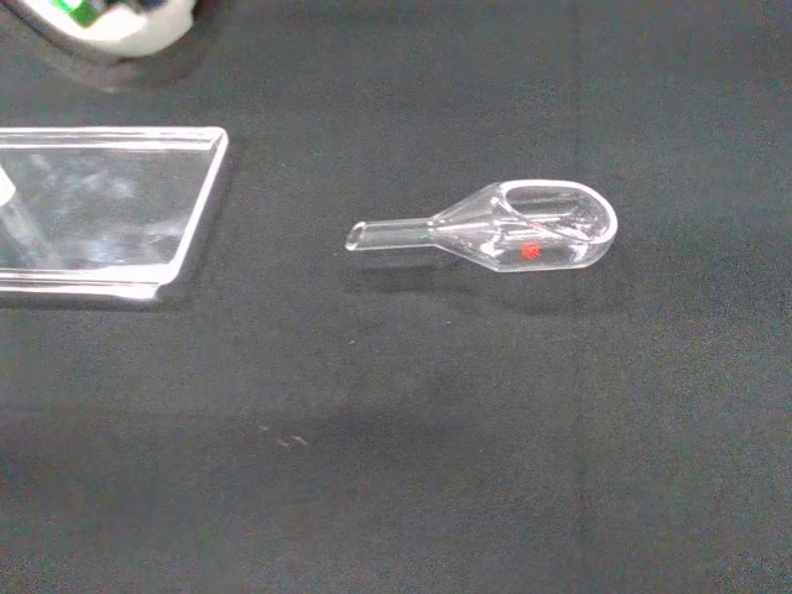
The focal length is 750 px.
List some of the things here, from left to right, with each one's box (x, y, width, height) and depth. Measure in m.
clear plastic tray: [0, 127, 228, 172]; 0.350 m
clear glass funnel: [346, 181, 272, 91]; 0.301 m

